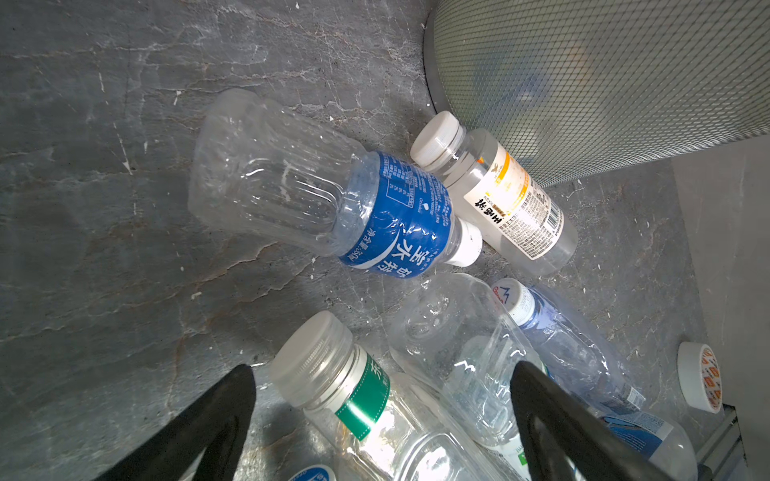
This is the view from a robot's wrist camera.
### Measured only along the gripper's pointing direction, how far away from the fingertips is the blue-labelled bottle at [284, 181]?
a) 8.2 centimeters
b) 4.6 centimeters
b)

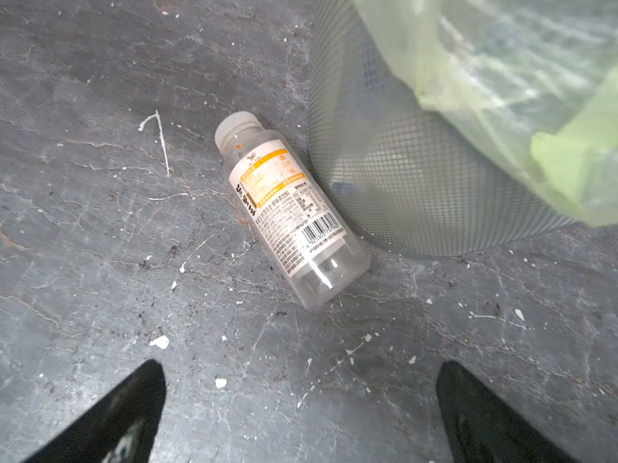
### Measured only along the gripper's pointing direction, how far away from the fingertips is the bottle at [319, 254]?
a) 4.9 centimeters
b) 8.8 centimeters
b)

